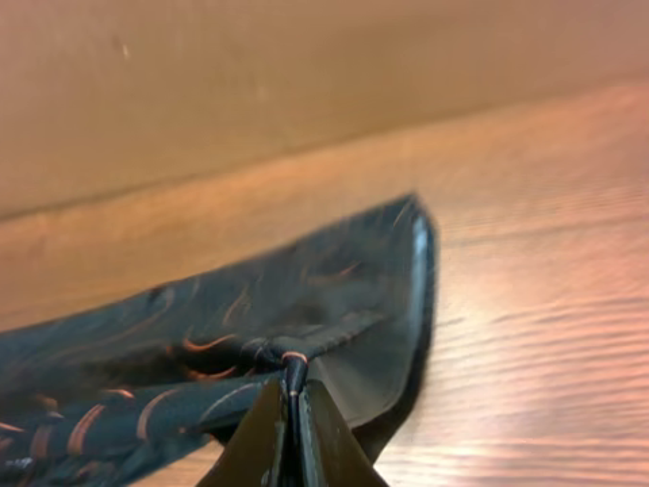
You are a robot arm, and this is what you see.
Input: distance from camera to the spot at pixel 47,122 (metres)? Return JSON.
Output: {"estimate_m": 0.510}
Input: distance from camera to the spot at pixel 318,245 (metres)? Return JSON.
Output: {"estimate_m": 0.550}
Input: distance from camera to the spot at pixel 533,267 (metres)? Return JSON.
Output: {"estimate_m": 0.477}
Input: distance from camera to the spot at pixel 127,95 (metres)? Return JSON.
Output: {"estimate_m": 0.482}
Input: distance from camera to the spot at pixel 307,142 (metres)? Return JSON.
Output: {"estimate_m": 0.597}
